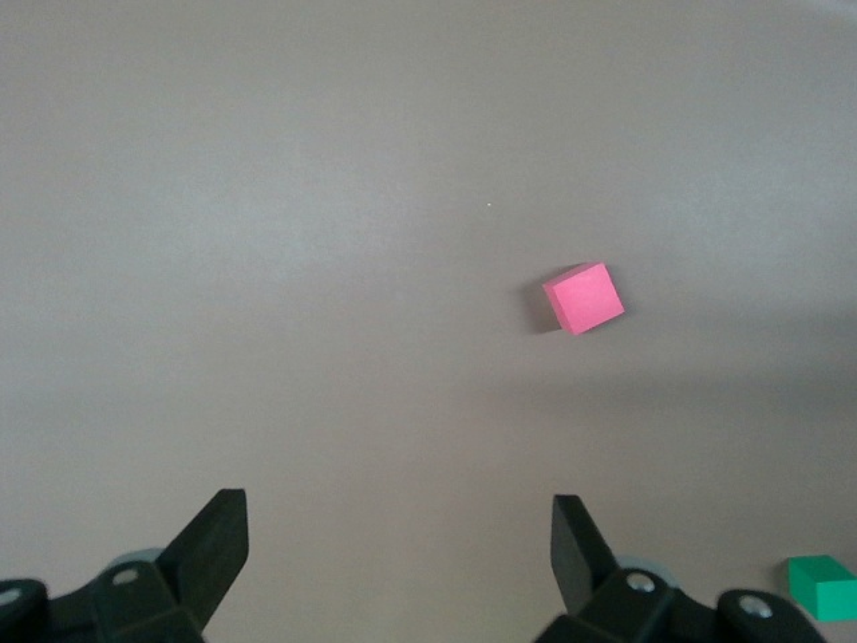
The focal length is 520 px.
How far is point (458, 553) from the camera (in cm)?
66.0
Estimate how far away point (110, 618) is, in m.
0.093
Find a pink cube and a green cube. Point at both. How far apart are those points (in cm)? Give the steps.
Pink cube: pixel (584, 298), depth ≈ 55.7 cm
Green cube: pixel (822, 586), depth ≈ 59.4 cm
Offset in the image plane ≈ 43.6 cm
Depth offset = 59.4 - 55.7 = 3.7 cm
Straight-line distance = sqrt(offset in the image plane^2 + depth offset^2) = sqrt(43.6^2 + 3.7^2) = 43.8 cm
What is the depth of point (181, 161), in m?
0.609
